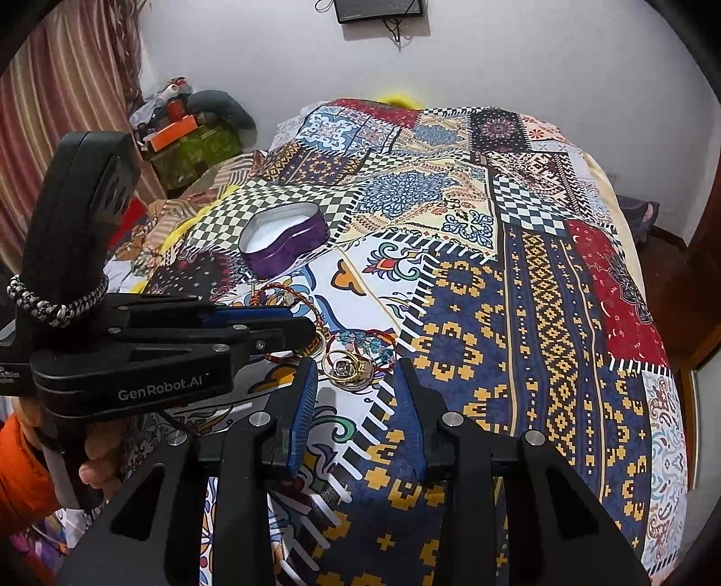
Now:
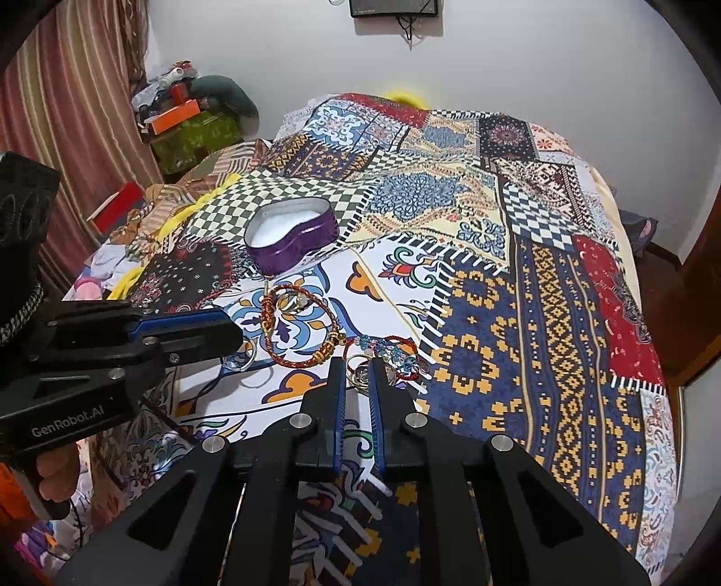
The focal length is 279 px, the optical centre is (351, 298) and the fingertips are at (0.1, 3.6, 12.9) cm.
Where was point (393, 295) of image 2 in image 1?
[376, 288]
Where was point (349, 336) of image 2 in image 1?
[332, 330]
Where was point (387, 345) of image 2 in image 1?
[367, 337]
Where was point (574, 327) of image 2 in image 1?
[566, 311]
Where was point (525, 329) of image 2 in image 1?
[513, 315]
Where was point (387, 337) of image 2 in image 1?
[367, 331]
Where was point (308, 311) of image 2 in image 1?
[294, 309]
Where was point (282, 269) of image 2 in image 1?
[276, 273]
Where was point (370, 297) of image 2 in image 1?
[353, 292]
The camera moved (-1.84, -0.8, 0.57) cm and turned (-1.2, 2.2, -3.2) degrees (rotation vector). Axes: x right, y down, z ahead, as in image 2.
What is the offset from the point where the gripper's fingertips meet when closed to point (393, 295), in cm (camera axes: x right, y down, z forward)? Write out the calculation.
Match in image 1: (376, 288)
Lens distortion: small
Without the rotation = (376, 288) rotated by (1.2, -2.2, 3.2) degrees = (366, 283)
Parallax in x = 366 - 393 = -27 px
Pixels from centre = 366 - 351 = 15 px
Depth = (focal length * move right - pixels from centre * move ahead) / parallax = (279 * (-1.84) - 15 * 0.57) / (-27) = (-513.36 - 8.55) / (-27) = -521.91 / (-27) = 19.3 cm
Right of the camera = (x - centre x) * depth / focal length = (393 - 351) * 19.3 / 279 = 2.9 cm
Down from the camera = (y - centre y) * depth / focal length = (295 - 298) * 19.3 / 279 = -0.2 cm
From the fingertips = (right, down, depth) - fingertips = (2.9, -0.2, 19.3) - (0.1, 3.6, 12.9) = (2.8, -3.8, 6.4) cm
Would closing now pinch that exact spot? no
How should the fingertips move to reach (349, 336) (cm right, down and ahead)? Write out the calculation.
Match in image 1: (332, 330)
Lens distortion: small
Without the rotation = (332, 330) rotated by (1.2, -2.2, 3.2) degrees = (320, 323)
Parallax in x = 320 - 349 = -29 px
Pixels from centre = 320 - 351 = -31 px
Depth = (focal length * move right - pixels from centre * move ahead) / parallax = (279 * (-1.84) - (-31) * 0.57) / (-29) = (-513.36 - (-17.67)) / (-29) = -495.69 / (-29) = 17.1 cm
Right of the camera = (x - centre x) * depth / focal length = (349 - 351) * 17.1 / 279 = -0.1 cm
Down from the camera = (y - centre y) * depth / focal length = (336 - 298) * 17.1 / 279 = 2.3 cm
From the fingertips = (right, down, depth) - fingertips = (-0.1, 2.3, 17.1) - (0.1, 3.6, 12.9) = (-0.2, -1.3, 4.2) cm
Would closing now pinch that exact spot? no
